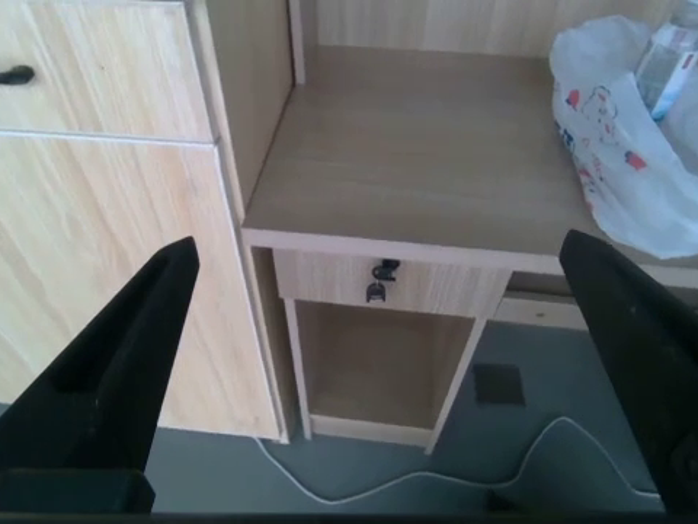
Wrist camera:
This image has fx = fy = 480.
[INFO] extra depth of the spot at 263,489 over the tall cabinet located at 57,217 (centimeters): 46.1
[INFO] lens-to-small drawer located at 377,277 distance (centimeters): 58.1
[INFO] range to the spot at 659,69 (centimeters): 55.5
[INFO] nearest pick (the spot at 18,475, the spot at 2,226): spot at 18,475
